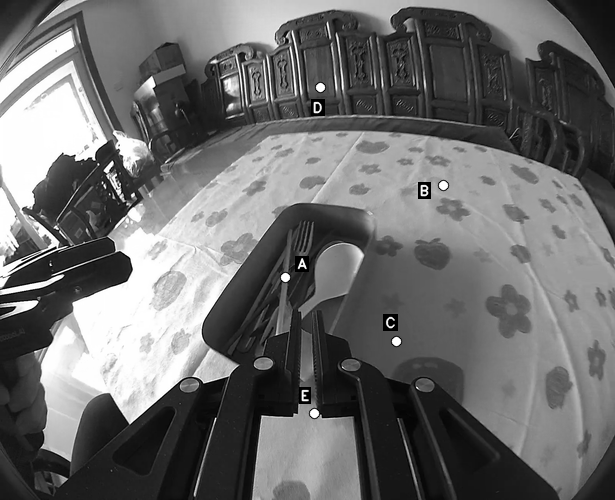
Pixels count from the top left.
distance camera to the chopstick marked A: 278 millimetres
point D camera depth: 1080 millimetres
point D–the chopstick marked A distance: 1279 millimetres
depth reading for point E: 182 millimetres
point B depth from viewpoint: 351 millimetres
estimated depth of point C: 210 millimetres
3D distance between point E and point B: 394 millimetres
